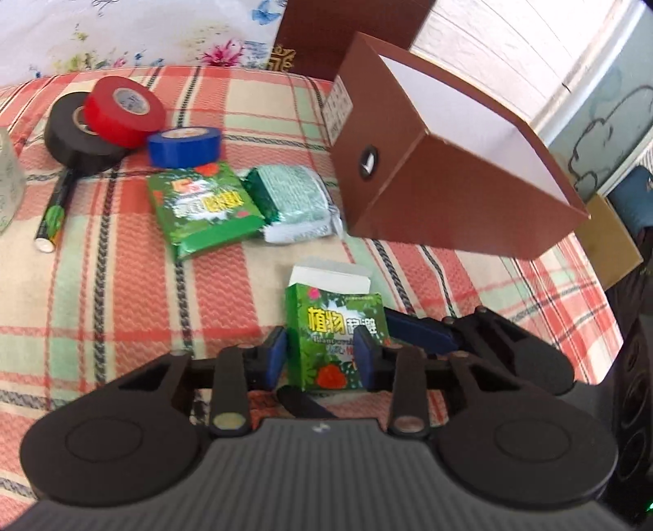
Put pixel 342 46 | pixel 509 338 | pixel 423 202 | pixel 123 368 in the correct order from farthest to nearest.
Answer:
pixel 342 46 > pixel 423 202 > pixel 509 338 > pixel 123 368

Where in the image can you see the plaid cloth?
(123, 306)

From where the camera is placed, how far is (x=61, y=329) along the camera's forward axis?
114 millimetres

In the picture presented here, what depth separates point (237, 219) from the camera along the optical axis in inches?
6.81

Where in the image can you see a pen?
[53, 217]

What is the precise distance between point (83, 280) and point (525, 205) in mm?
314

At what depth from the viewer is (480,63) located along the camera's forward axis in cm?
41.9

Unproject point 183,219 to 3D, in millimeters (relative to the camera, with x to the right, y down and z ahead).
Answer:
(-75, -25, 158)

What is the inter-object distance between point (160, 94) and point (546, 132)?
2.766ft

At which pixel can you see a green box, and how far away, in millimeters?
(327,327), 152 millimeters

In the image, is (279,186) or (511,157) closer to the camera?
(279,186)

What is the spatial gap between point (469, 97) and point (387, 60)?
12.2 cm

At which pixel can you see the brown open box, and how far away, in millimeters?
(449,196), 194 millimeters

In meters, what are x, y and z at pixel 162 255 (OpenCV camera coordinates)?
(-0.090, -0.005, 0.160)

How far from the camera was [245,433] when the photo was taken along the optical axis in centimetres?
5.8

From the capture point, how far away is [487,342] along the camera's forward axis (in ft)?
0.51

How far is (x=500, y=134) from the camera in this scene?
351mm

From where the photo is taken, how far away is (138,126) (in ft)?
0.57

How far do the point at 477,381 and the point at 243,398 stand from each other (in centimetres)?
6.9

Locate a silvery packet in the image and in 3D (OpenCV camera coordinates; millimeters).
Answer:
(298, 204), at (-12, -36, 186)

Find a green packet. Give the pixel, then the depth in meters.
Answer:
(204, 213), 0.167 meters

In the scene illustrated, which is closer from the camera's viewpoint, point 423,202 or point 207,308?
point 207,308

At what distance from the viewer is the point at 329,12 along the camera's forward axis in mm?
296
